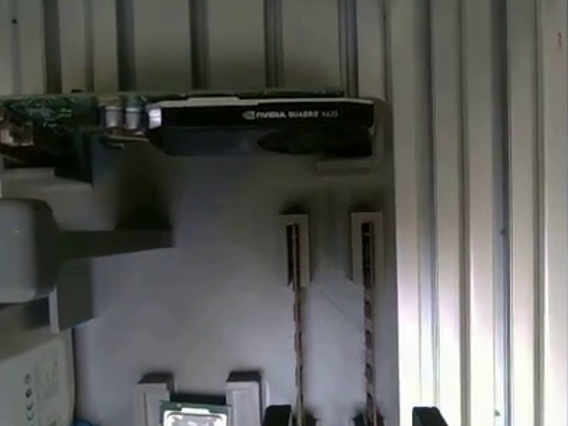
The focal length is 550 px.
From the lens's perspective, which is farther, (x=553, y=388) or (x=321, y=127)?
(x=553, y=388)

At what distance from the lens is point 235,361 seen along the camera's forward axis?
28.5 cm

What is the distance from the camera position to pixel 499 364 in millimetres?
279

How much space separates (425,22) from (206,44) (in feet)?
0.373

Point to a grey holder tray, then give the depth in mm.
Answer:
(218,276), 285 mm

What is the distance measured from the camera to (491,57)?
0.922 feet

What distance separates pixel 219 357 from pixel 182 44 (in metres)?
0.164

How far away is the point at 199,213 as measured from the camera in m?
0.286

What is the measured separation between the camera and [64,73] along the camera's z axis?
297mm

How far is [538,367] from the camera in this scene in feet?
0.912

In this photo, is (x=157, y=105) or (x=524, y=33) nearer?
(x=157, y=105)

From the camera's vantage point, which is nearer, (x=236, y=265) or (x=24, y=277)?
(x=24, y=277)

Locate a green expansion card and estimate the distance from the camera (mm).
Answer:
[192,117], 212 mm

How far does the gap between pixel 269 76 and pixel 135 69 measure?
7.0 centimetres

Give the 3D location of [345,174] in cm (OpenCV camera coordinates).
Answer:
(3.2, -2.0, 28.3)

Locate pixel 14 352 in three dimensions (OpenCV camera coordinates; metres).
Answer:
(-0.117, 0.061, 0.238)

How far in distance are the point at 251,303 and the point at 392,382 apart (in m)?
0.085

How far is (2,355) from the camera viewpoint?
229 mm

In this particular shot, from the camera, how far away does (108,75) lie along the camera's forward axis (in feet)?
0.968
